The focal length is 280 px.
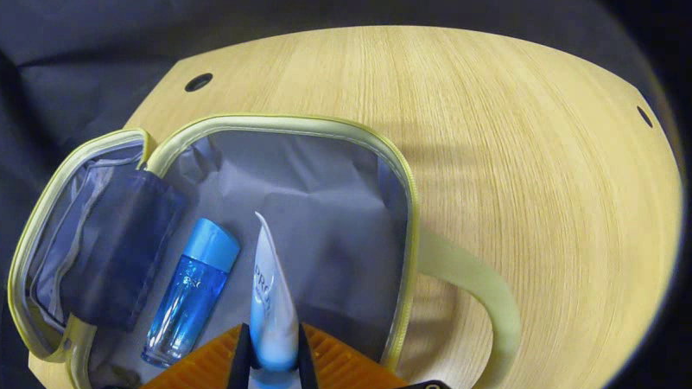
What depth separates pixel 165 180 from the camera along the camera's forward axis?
0.213 metres

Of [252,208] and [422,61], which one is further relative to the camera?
[422,61]

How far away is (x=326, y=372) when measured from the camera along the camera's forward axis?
0.088m

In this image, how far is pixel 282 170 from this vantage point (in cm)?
24.0

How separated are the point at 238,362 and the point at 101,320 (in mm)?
183

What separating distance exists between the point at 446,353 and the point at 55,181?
0.526 metres

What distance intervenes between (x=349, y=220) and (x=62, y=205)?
407 mm

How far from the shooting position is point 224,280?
0.677 ft

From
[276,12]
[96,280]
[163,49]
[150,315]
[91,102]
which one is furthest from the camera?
[91,102]

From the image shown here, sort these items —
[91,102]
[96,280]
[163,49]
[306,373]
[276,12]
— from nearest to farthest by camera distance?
[306,373] < [96,280] < [276,12] < [163,49] < [91,102]

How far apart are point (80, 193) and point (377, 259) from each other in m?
0.406

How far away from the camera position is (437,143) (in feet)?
0.877

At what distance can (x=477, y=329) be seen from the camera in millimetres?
177

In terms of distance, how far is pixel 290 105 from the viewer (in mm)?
324

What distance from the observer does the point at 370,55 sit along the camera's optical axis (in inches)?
14.04

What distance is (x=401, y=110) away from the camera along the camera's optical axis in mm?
295

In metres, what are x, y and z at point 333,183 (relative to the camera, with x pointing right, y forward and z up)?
(-0.010, 0.227, 0.010)

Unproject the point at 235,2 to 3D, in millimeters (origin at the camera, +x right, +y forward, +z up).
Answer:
(-147, 325, 367)

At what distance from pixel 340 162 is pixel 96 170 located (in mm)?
342

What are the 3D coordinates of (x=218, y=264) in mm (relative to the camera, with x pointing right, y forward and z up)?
(-102, 201, -66)

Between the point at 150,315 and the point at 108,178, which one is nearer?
the point at 150,315

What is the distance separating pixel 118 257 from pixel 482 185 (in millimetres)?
333

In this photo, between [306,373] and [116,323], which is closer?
[306,373]
